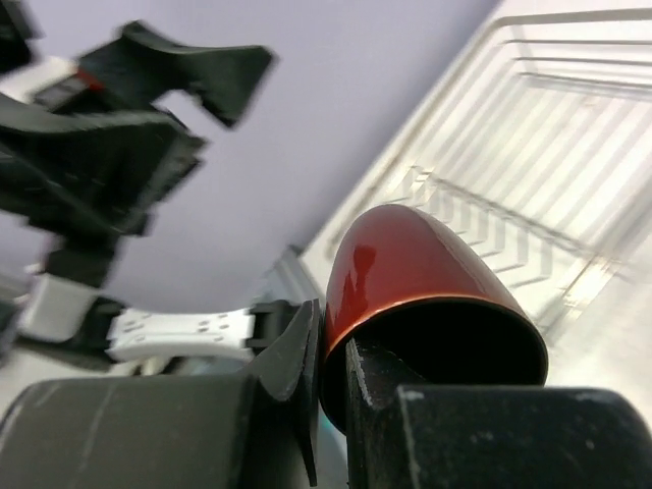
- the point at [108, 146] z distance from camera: 7.9 in
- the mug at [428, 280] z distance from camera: 4.1 in
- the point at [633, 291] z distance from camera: 15.0 in
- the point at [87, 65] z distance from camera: 10.1 in
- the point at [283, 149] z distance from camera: 29.5 in
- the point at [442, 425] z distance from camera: 1.2 in
